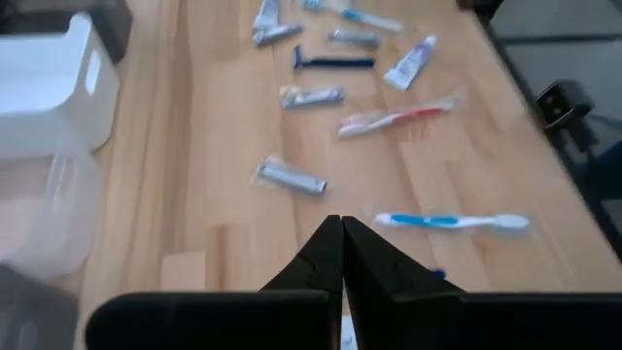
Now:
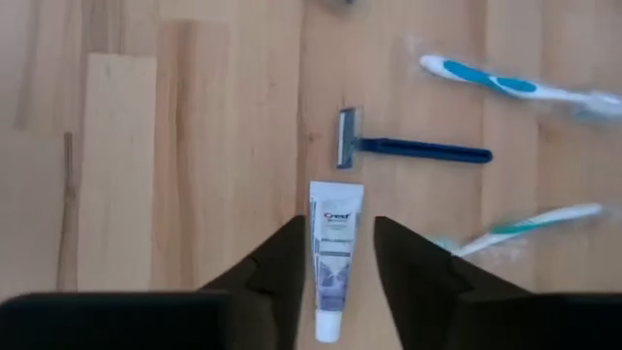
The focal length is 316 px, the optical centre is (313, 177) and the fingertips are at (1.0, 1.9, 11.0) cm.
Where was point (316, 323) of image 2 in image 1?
out of view
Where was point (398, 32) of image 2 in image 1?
[357, 204]
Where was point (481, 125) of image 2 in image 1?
[431, 251]
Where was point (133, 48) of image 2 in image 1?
[191, 246]
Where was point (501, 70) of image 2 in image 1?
[432, 213]
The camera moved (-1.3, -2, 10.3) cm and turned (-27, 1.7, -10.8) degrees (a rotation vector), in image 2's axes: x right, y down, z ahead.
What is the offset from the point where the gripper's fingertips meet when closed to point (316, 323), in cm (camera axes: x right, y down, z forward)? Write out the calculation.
Same point in image 1: out of view, so can't triangulate
Estimated depth ≈ 20.7 cm
Right of the camera = (x − centre x) × depth / focal length = (316 − 313) × 20.7 / 316 = 0.2 cm
Down from the camera = (y − centre y) × depth / focal length = (323 − 177) × 20.7 / 316 = 9.6 cm
Offset = (right, down, depth) − fingertips = (0.2, 9.6, 20.7) − (1.0, 1.9, 11.0) = (-0.8, 7.7, 9.7) cm
Would the fingertips close on that exact spot? no
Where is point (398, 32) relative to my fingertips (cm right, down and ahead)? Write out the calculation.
Same point in image 1: (357, 204)
Lens distortion: small
With the camera's turn undone = (357, 204) rotated by (27, -1.7, 10.8) degrees = (359, 58)
Shift in x = 359 − 398 = -39 px
Pixels from centre = 359 − 313 = 46 px
Depth = (focal length × move right − pixels from centre × move ahead) / shift = (316 × (-1.3) − 46 × 10.3) / (-39) = (-410.8 − 473.8) / (-39) = -884.6 / (-39) = 22.7 cm
Right of the camera = (x − centre x) × depth / focal length = (398 − 313) × 22.7 / 316 = 6.1 cm
Down from the camera = (y − centre y) × depth / focal length = (32 − 177) × 22.7 / 316 = -10.4 cm
Offset = (right, down, depth) − fingertips = (6.1, -10.4, 22.7) − (1.0, 1.9, 11.0) = (5.1, -12.3, 11.7) cm
Would the fingertips close on that exact spot? no
